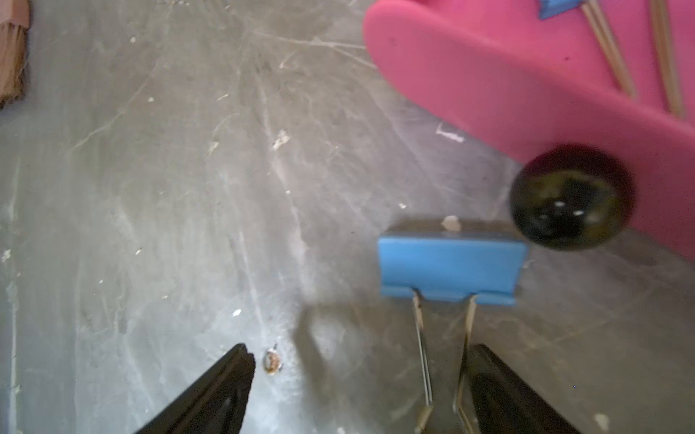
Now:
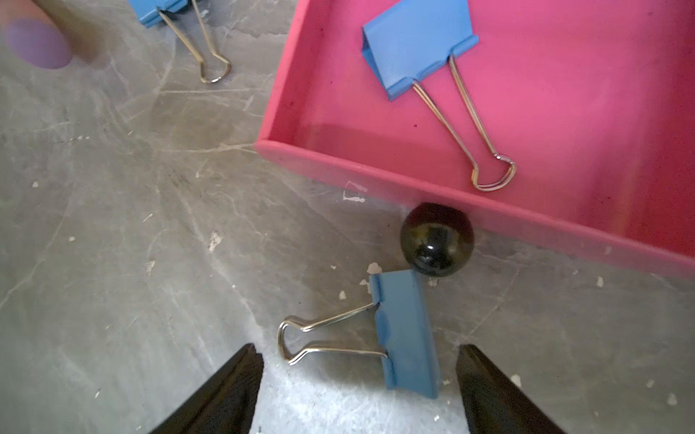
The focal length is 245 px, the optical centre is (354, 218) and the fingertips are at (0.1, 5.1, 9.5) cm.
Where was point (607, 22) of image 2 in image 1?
out of view
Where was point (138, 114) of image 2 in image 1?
out of view
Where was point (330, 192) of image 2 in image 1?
[423, 120]
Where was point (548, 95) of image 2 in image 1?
out of view
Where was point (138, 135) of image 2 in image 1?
[234, 10]
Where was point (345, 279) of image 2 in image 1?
[412, 223]
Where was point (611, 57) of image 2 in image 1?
out of view
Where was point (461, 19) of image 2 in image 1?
out of view
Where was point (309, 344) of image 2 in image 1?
[350, 278]
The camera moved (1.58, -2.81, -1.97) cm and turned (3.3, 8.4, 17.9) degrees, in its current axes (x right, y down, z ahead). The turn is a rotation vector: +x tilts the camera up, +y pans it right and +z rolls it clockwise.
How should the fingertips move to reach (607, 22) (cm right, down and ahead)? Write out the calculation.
Match in image 1: out of view, so can't triangulate
Depth by eye ≈ 12.1 cm
Right of the camera ≈ 12.6 cm
Down from the camera ≈ -9.1 cm
Offset = (right, down, depth) - fingertips = (12.6, -9.1, 12.1) - (0.1, 5.1, 9.5) = (12.5, -14.2, 2.6) cm
Between the fingers? no
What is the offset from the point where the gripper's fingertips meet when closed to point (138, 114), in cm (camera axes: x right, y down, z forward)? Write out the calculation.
Match in image 1: out of view, so can't triangulate
Depth by eye ≈ 16.4 cm
Right of the camera ≈ -14.6 cm
Down from the camera ≈ -6.5 cm
Offset = (right, down, depth) - fingertips = (-14.6, -6.5, 16.4) - (0.1, 5.1, 9.5) = (-14.7, -11.6, 6.9) cm
Between the fingers? no
